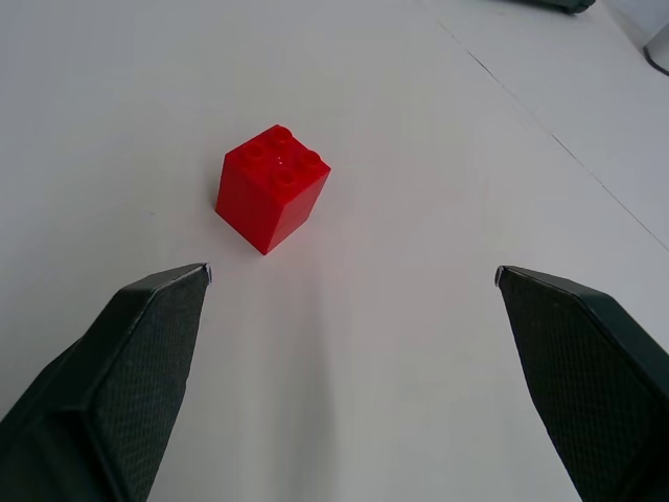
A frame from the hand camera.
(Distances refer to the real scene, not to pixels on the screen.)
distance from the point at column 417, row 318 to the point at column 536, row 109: 0.256m
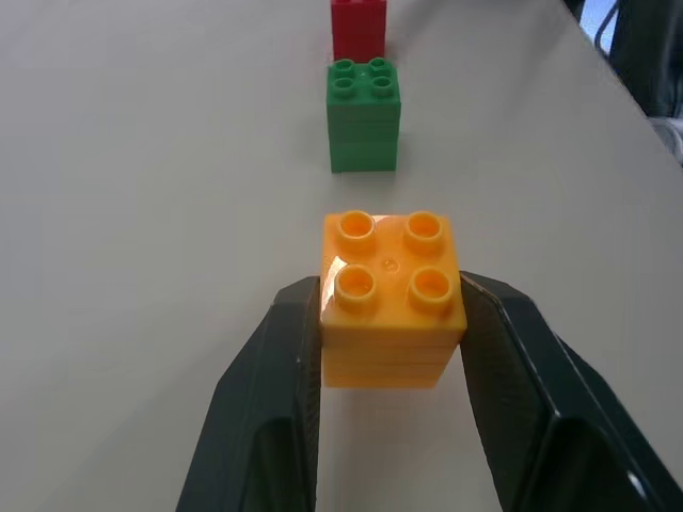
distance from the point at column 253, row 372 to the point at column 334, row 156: 0.135m
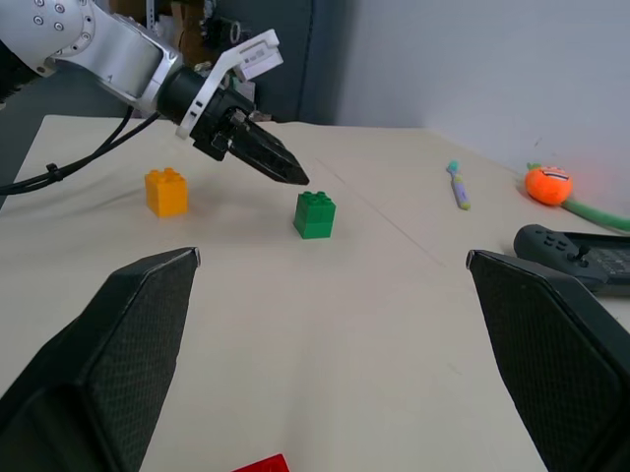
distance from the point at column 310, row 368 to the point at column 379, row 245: 0.186m
